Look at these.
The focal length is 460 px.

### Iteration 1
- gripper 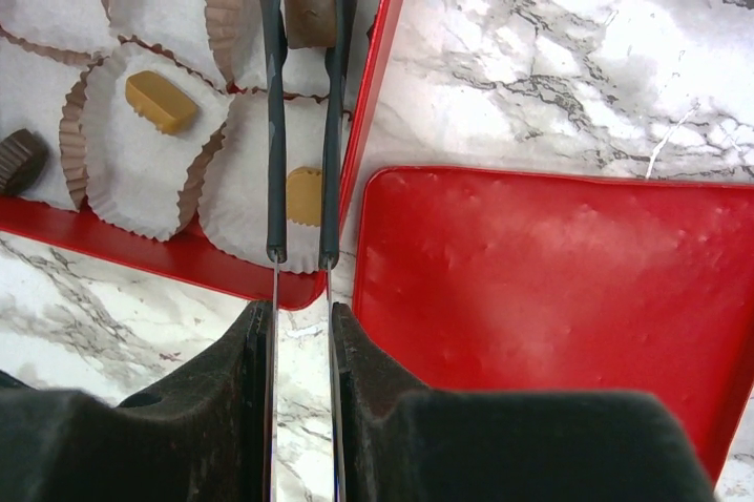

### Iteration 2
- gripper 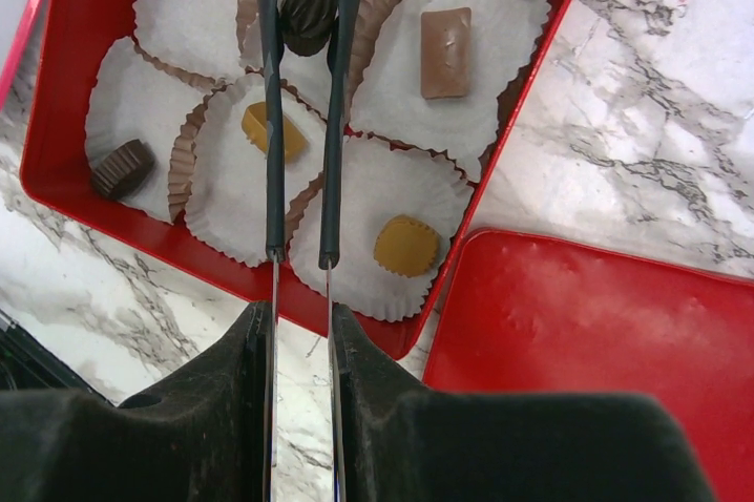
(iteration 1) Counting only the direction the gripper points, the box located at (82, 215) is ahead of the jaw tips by 9.0cm.
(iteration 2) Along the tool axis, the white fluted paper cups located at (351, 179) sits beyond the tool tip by 9.4cm.
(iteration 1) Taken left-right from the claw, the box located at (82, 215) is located 12.1cm left.
